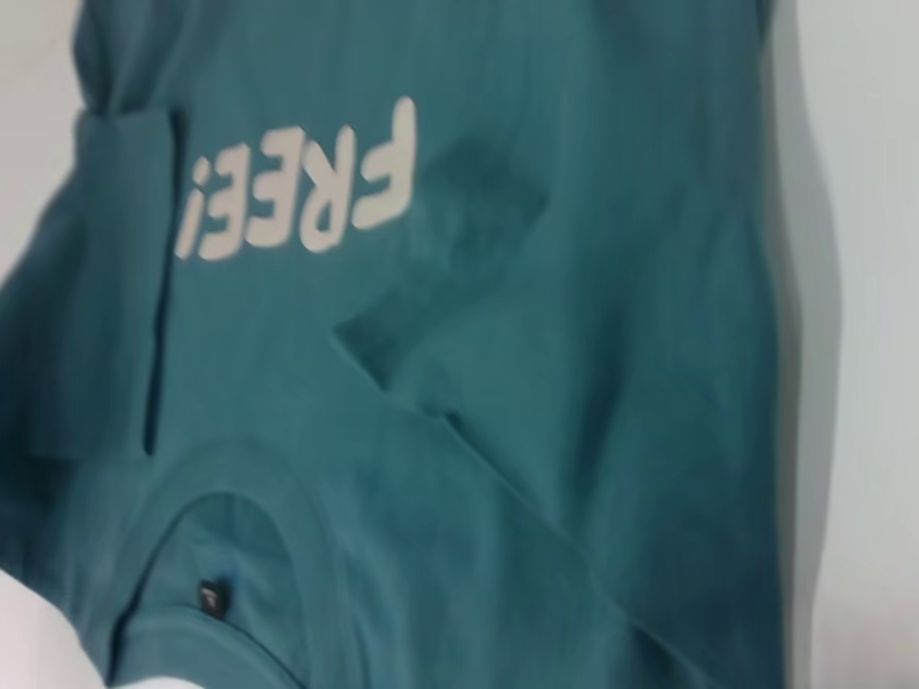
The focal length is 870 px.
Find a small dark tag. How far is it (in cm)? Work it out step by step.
Pixel: (211, 592)
Edge pixels: (214, 582), (214, 617)
Size in the image = 617 - 582 = 35 px
Physical size: about 1.4 cm
Distance from the camera = focal length * physical size / size in the image = 870 * 1.4 / 35 = 34.8 cm
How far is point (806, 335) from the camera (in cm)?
21.0
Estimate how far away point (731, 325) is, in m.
0.212
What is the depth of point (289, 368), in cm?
35.3
